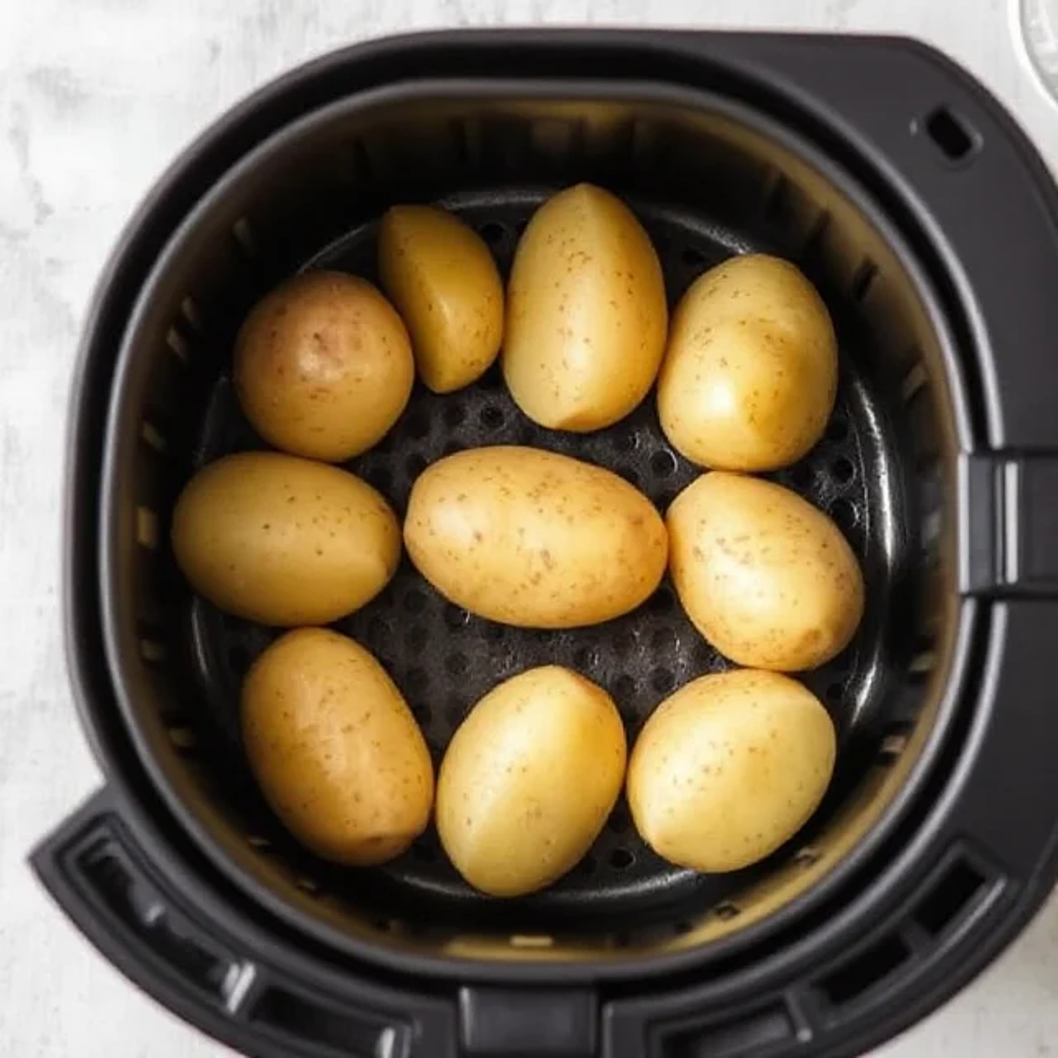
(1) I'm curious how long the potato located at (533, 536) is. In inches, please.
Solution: 2.8 in.
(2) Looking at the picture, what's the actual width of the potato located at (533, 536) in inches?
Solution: 1.9 in.
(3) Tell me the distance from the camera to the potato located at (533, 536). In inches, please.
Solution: 29.8 in.
